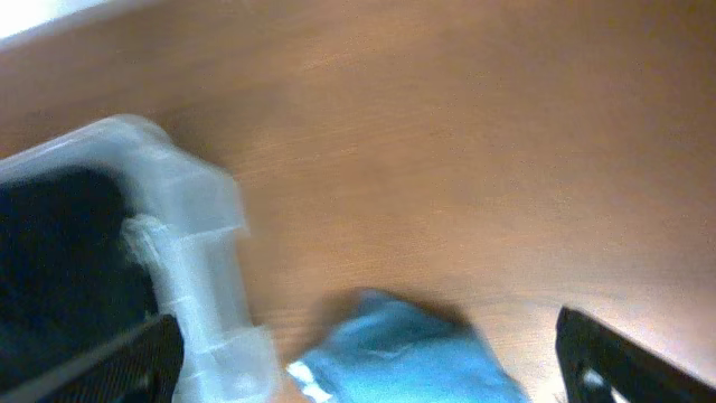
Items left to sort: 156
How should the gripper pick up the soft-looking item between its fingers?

Lower the open fingers around a raised fold, close them gently, and lift slowly so it doesn't slip.

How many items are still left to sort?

There are 156 items left to sort.

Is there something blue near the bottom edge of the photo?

Yes, a crumpled-looking blue item is near the bottom edge.

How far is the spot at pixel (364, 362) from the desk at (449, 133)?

About 24 centimetres.

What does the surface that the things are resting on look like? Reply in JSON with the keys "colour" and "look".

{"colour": "brown", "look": "smooth and flat"}

